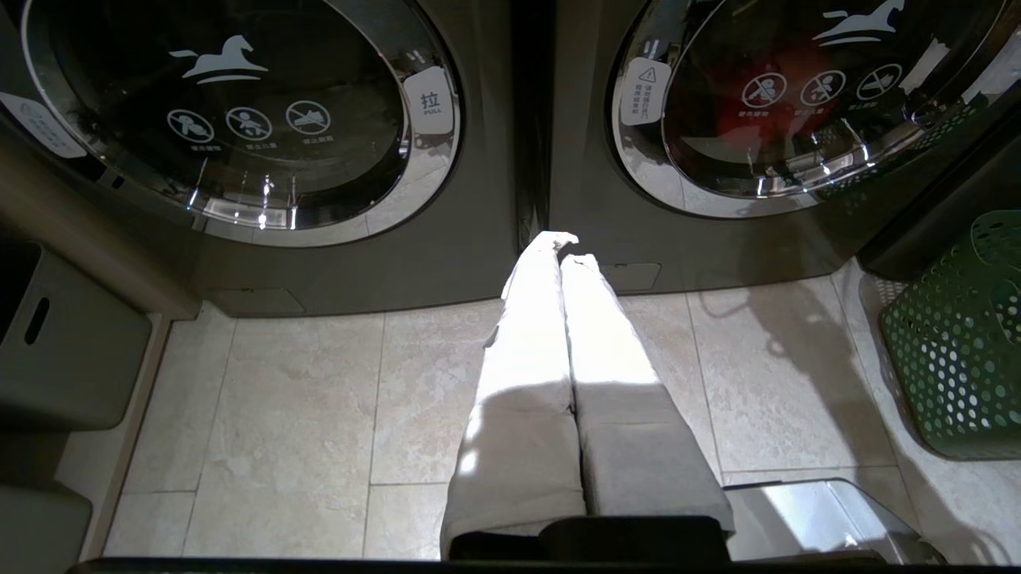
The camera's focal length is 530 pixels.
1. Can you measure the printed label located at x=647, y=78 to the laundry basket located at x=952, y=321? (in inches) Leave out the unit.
28.2
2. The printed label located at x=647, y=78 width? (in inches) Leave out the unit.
2.2
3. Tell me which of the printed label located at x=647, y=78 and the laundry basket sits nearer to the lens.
printed label
